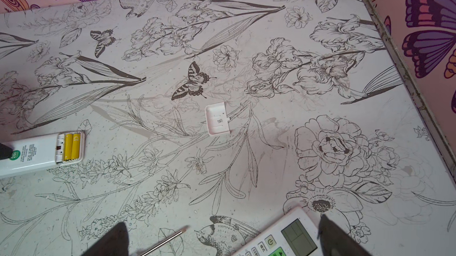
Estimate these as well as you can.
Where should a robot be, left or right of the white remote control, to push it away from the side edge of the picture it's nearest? Left.
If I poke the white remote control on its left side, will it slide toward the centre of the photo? Yes.
